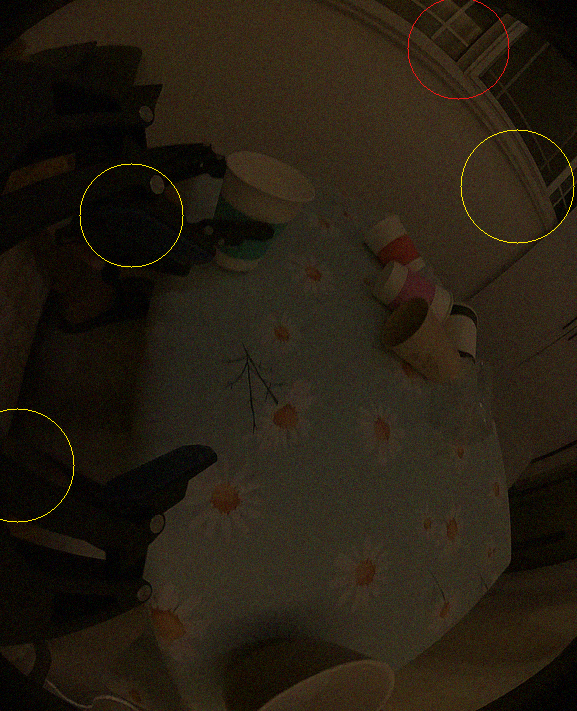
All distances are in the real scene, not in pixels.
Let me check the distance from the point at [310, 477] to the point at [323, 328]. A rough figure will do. I get 6 inches.
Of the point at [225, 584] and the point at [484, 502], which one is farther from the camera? The point at [484, 502], I'd say.
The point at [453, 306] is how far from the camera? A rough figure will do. The point at [453, 306] sits about 13 inches away.
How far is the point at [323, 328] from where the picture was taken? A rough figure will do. Its depth is about 10 inches.
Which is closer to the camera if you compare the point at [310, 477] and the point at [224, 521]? I'd say the point at [224, 521].
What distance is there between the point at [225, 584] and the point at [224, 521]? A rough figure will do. 2 inches
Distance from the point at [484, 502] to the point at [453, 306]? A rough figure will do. The distance is about 11 inches.
